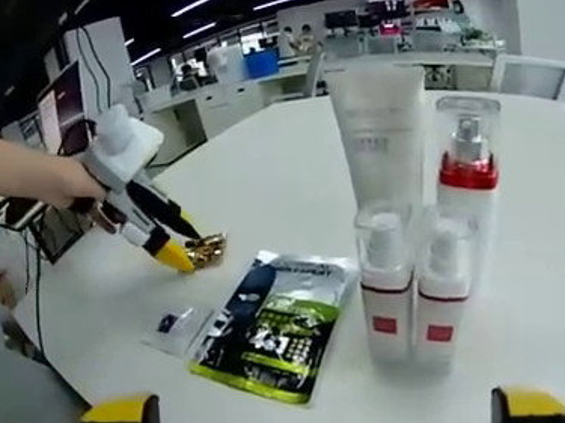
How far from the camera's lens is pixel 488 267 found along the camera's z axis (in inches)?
9.83

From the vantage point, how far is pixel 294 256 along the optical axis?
345mm

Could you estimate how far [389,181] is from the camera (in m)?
0.192

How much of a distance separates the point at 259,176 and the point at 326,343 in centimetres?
39.6

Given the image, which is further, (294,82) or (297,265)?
(294,82)

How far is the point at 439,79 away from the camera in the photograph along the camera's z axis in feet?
12.502

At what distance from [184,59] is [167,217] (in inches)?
232.73

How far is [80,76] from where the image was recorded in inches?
22.31

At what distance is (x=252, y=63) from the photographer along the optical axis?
9.422ft

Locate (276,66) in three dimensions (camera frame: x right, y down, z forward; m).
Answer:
(-0.095, -1.433, 2.908)

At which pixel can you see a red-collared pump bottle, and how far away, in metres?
(467, 167), 0.159 metres

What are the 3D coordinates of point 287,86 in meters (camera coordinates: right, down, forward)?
(0.016, -1.225, 2.934)

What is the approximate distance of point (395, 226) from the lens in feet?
0.492

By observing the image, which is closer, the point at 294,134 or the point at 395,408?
the point at 395,408

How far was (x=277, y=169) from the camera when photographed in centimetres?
59.2

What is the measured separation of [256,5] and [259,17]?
259 millimetres

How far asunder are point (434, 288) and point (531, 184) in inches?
13.88

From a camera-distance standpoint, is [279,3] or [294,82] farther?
[279,3]

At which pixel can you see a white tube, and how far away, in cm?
(380, 136), 18.3 cm
